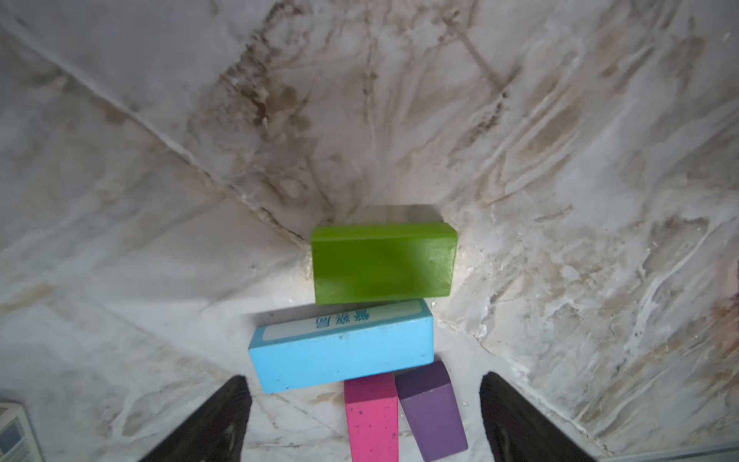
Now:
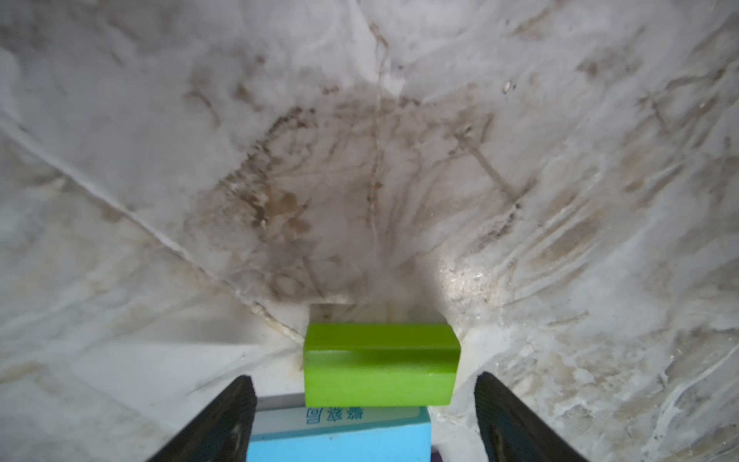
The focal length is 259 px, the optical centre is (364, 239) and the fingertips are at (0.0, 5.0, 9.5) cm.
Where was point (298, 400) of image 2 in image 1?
[308, 312]
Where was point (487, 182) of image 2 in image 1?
[475, 70]
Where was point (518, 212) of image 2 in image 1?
[504, 101]
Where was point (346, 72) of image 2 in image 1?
out of view
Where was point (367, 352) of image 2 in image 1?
[372, 243]
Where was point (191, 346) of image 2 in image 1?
[201, 259]
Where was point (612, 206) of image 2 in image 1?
[590, 92]
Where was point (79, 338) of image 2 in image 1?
[90, 256]
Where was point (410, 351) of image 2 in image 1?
[411, 240]
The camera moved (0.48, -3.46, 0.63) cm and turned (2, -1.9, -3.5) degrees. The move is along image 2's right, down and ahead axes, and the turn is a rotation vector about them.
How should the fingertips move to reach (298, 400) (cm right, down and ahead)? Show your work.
Match in image 1: (308, 312)
Lens distortion: small
Corrected for the turn = (308, 312) rotated by (-2, 1.9, 3.5) degrees = (312, 318)
Disparity in y = 318 - 400 = -82 px
Pixels from centre = 318 - 239 = 79 px
Depth = (focal length · move down - pixels from centre · move ahead) / disparity = (259 · (-3.46) - 79 · 0.63) / (-82) = (-896.14 - 49.77) / (-82) = -945.91 / (-82) = 11.5 cm
Right of the camera ≈ -2.9 cm
Down from the camera ≈ 6.7 cm
Offset = (right, down, depth) - fingertips = (-2.9, 6.7, 11.5) - (0.0, 5.0, 9.5) = (-2.9, 1.7, 2.0) cm
If I closed now, would that point be between the fingertips? no
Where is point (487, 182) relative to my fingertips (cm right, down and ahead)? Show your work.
Match in image 1: (475, 70)
Lens distortion: small
Corrected for the turn = (475, 70) rotated by (-2, 1.9, 3.5) degrees = (493, 87)
Disparity in y = 87 - 182 = -95 px
Pixels from centre = 87 - 239 = -152 px
Depth = (focal length · move down - pixels from centre · move ahead) / disparity = (259 · (-3.46) - (-152) · 0.63) / (-95) = (-896.14 - (-95.76)) / (-95) = -800.38 / (-95) = 8.4 cm
Right of the camera ≈ 4.0 cm
Down from the camera ≈ -1.7 cm
Offset = (right, down, depth) - fingertips = (4.0, -1.7, 8.4) - (0.0, 5.0, 9.5) = (4.0, -6.7, -1.1) cm
If I closed now, would that point be between the fingertips? no
